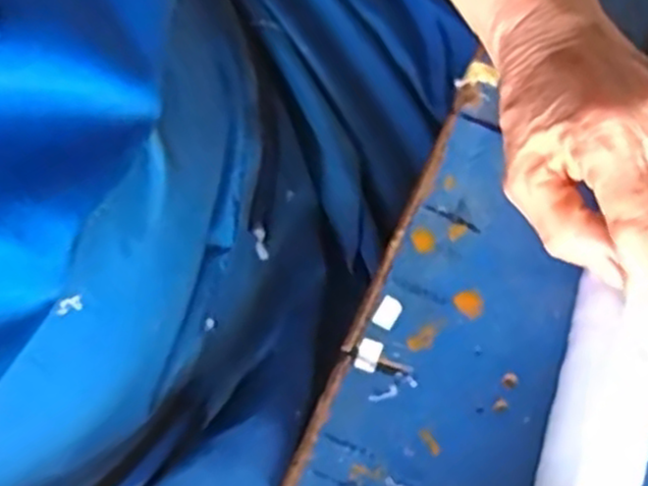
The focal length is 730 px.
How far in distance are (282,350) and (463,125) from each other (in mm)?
156

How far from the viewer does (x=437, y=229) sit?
30.1 cm

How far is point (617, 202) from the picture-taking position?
232mm

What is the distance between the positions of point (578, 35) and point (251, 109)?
15.5 cm

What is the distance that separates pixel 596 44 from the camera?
271 millimetres

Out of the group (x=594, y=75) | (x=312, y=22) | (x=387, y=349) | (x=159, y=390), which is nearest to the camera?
(x=594, y=75)

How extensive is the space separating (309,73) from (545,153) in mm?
180

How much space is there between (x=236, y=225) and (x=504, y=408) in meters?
0.148

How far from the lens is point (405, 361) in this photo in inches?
11.14

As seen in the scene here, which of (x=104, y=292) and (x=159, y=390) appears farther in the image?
(x=159, y=390)

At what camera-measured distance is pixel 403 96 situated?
0.440 metres

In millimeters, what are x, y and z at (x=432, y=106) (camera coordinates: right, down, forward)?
(67, -81, 445)

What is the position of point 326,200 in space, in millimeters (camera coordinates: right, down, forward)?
(4, -22, 411)

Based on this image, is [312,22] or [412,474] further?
[312,22]

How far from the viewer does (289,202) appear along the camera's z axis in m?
0.385

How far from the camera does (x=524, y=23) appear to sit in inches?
11.25

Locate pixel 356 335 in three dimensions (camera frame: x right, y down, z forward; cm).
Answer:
(1.4, 3.7, 29.2)

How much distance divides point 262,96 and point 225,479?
19.0 cm

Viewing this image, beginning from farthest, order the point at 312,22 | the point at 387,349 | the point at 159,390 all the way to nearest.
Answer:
the point at 312,22
the point at 159,390
the point at 387,349

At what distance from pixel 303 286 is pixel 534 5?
0.187 m

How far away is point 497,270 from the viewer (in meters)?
0.292

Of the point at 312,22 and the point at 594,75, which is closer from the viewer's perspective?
the point at 594,75

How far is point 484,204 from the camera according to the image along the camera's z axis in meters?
0.302
